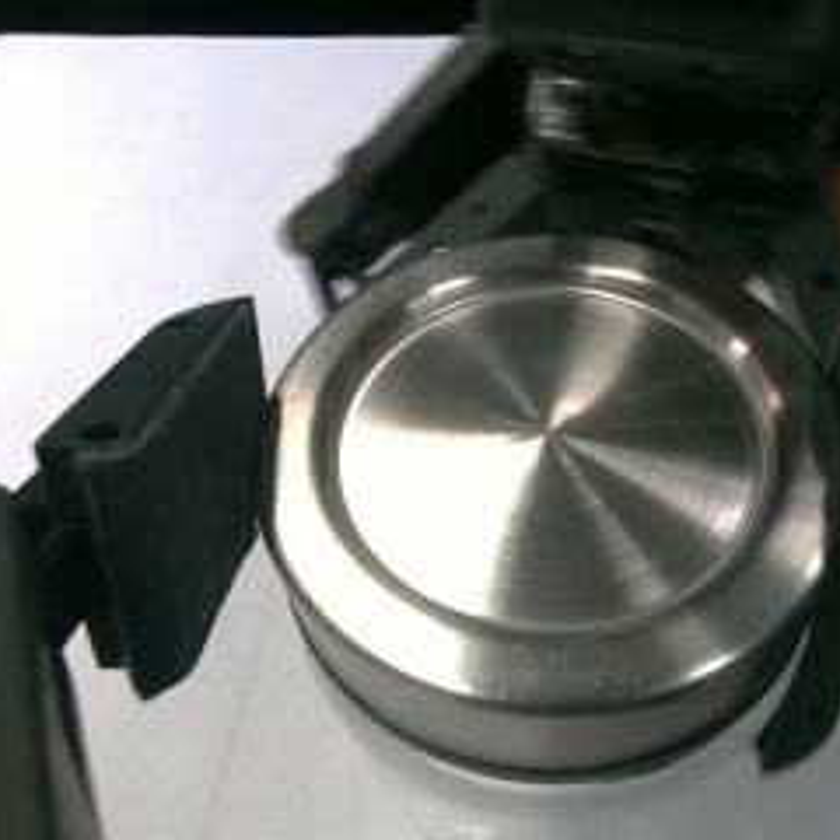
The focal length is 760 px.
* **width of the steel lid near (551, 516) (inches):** 2.5
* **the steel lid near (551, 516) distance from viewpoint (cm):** 8.3
